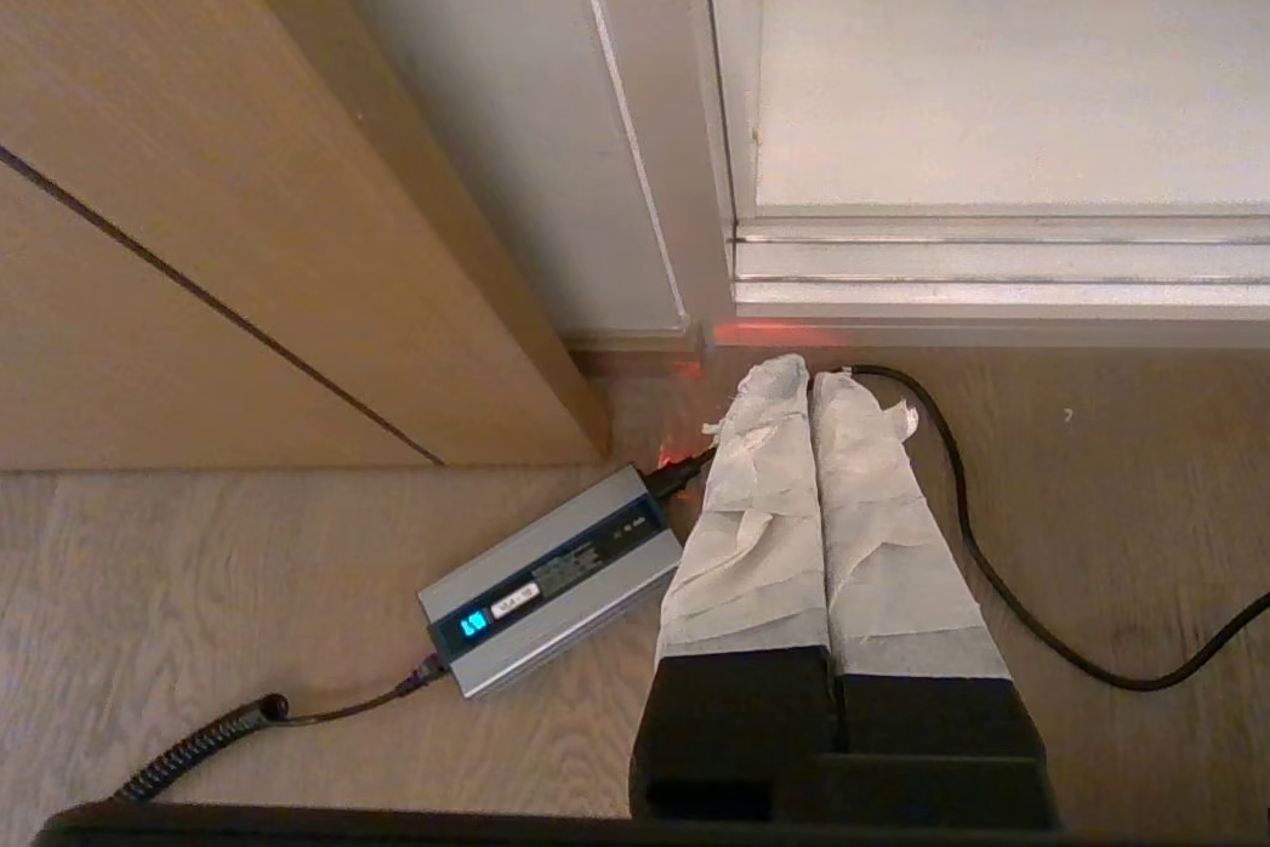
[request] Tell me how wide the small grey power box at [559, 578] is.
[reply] 10.5 cm
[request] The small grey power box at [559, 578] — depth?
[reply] 67.4 cm
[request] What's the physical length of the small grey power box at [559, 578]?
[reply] 22.1 cm
